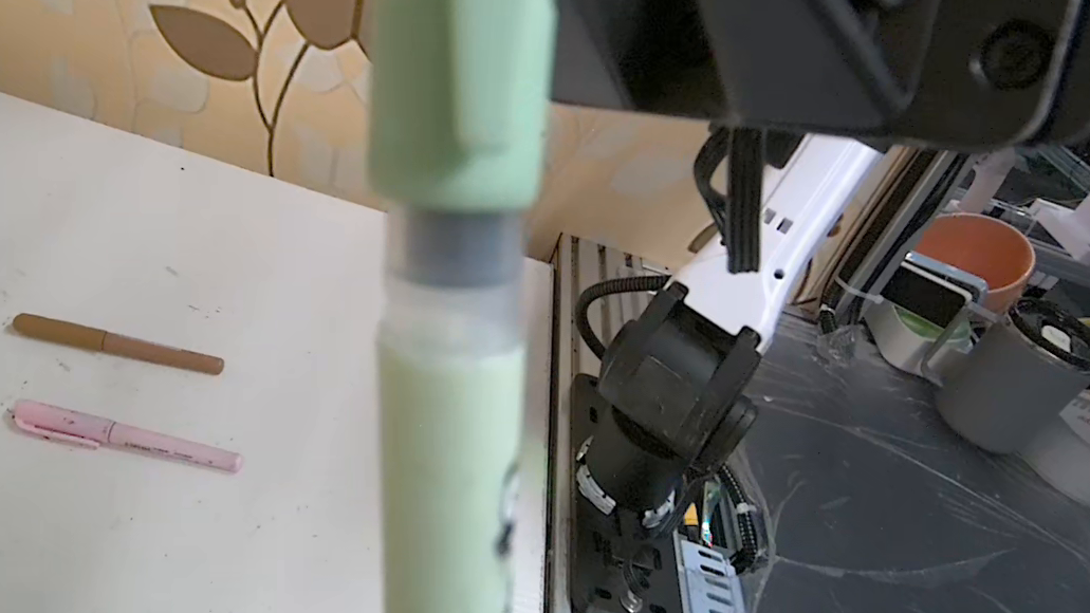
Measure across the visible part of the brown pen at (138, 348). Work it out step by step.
True size: about 14.1 cm
Opposite edges: (12, 322), (223, 366)
Size in pixels = sqrt((223 - 12)^2 + (366 - 322)^2) = 216 px
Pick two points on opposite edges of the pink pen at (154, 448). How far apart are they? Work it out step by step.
True size: about 14.0 cm
Opposite edges: (11, 412), (238, 469)
Size in pixels = sqrt((238 - 11)^2 + (469 - 412)^2) = 234 px
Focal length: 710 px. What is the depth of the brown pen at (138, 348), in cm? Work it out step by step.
Distance = focal length * true size / size in pixels = 710 * 14.1 / 216 = 46.3 cm
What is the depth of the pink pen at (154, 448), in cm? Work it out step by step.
Distance = focal length * true size / size in pixels = 710 * 14.0 / 234 = 42.5 cm
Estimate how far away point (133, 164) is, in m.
0.65
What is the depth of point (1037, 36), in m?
0.09
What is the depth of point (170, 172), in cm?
65.6
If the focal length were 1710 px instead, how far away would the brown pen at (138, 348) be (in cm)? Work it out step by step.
Distance = focal length * true size / size in pixels = 1710 * 14.1 / 216 = 111.6 cm
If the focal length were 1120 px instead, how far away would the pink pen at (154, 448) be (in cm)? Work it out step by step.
Distance = focal length * true size / size in pixels = 1120 * 14.0 / 234 = 67.0 cm
